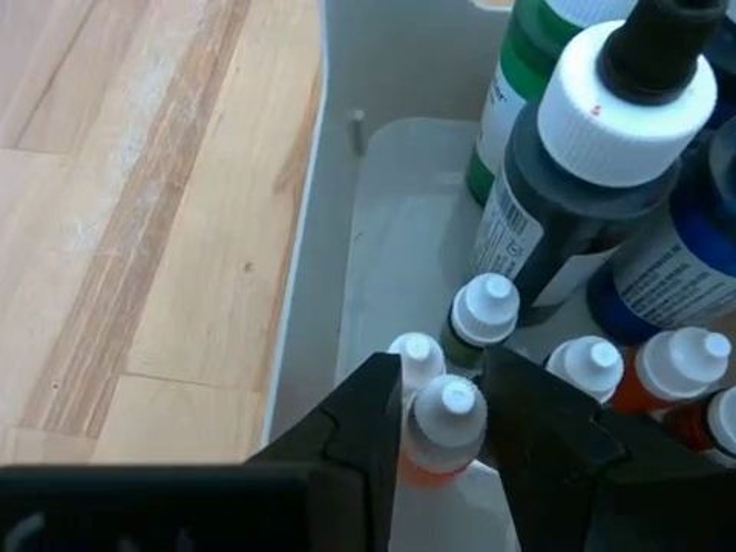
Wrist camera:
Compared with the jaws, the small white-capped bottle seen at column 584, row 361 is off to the right.
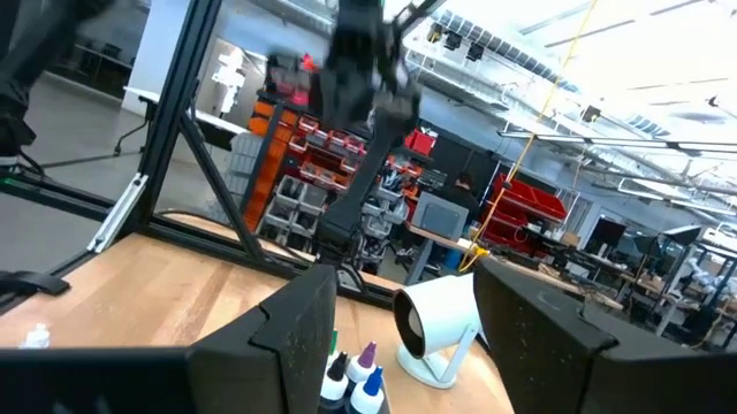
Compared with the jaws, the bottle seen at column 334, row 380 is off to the left.
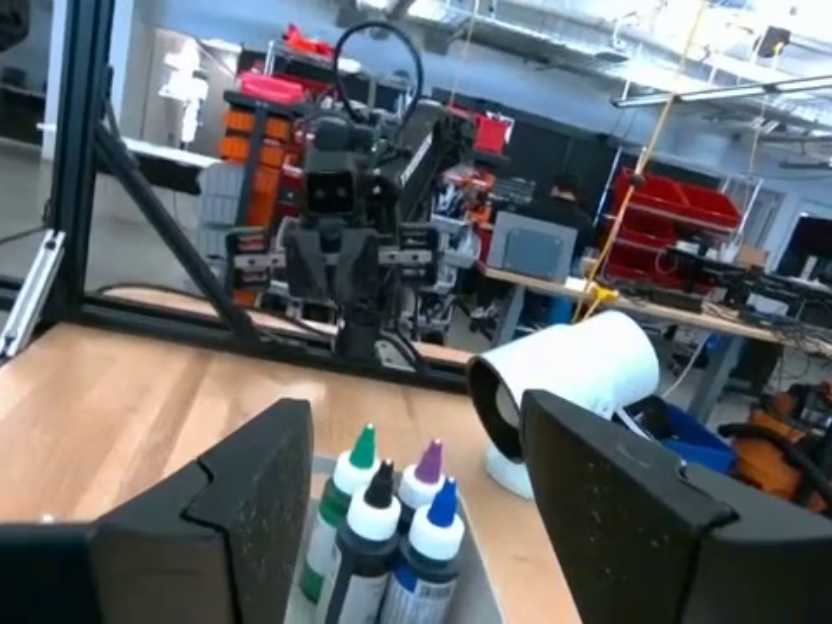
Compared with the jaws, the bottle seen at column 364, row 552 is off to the left.
